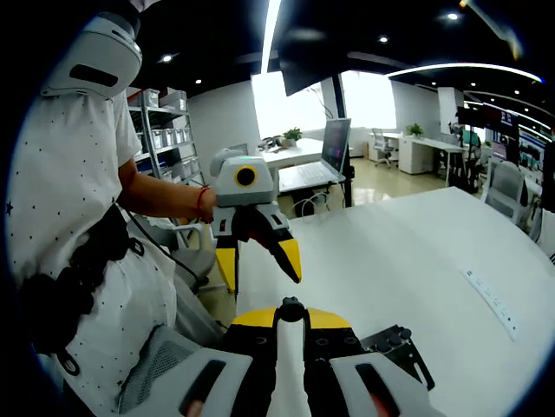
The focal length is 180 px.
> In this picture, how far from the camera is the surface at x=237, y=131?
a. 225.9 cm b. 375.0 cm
b
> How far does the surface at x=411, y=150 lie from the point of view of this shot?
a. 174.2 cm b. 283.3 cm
b
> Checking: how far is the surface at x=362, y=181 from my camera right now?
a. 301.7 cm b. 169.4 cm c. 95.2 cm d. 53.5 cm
a
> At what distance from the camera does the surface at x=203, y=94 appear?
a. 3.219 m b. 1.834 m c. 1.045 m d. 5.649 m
a
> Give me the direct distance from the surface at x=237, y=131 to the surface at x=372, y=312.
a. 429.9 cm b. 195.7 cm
a
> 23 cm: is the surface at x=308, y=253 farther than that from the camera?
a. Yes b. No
a
